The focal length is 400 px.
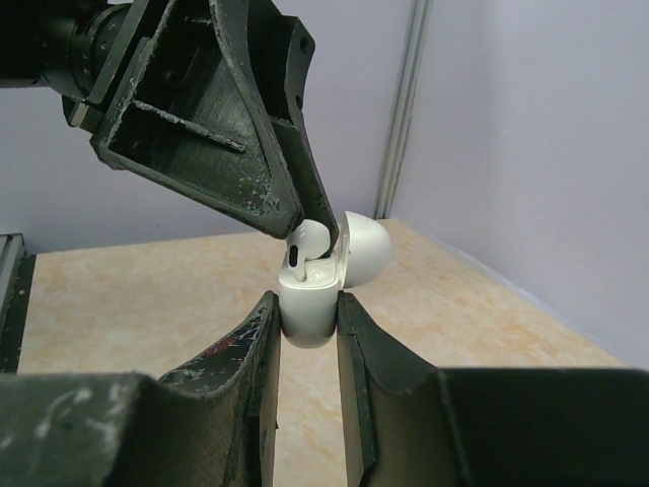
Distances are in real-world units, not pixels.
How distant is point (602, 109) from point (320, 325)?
611 mm

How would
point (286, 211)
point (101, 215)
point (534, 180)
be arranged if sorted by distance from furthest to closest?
point (101, 215), point (534, 180), point (286, 211)

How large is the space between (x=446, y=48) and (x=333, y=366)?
651mm

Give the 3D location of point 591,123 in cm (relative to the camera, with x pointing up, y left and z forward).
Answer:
(17.7, -38.3, 56.3)

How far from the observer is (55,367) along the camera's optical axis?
0.414 m

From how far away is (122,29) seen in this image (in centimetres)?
15.6

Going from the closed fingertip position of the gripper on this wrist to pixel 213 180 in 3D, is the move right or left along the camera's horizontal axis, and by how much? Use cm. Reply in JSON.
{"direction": "left", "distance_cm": 3.6}

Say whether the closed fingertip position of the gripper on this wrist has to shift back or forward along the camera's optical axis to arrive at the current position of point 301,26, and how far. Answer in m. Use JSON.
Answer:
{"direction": "forward", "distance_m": 0.043}

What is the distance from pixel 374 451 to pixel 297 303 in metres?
0.066

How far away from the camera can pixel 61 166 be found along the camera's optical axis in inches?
25.10

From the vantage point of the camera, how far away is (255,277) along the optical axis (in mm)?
626

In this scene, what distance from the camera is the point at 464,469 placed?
34mm

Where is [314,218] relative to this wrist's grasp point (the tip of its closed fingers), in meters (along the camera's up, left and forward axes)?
(0.031, 0.000, 0.008)

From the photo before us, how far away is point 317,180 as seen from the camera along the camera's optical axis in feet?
0.533

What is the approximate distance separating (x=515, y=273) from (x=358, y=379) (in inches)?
27.82

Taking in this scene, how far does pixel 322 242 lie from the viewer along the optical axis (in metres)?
0.139

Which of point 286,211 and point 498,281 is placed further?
point 498,281

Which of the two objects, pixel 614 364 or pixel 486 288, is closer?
pixel 614 364

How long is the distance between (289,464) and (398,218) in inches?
27.28

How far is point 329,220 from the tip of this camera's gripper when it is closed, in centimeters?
3.1

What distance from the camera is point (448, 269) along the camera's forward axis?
738 millimetres

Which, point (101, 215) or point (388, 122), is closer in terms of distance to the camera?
point (101, 215)

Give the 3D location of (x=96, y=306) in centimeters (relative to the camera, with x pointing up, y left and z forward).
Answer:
(-7.8, 29.6, 51.3)

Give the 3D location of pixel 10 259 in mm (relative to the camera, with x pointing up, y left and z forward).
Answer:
(-18, 466, 583)

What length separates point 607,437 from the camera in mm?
31

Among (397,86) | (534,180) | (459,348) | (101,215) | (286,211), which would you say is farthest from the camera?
(397,86)

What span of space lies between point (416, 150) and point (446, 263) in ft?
0.912
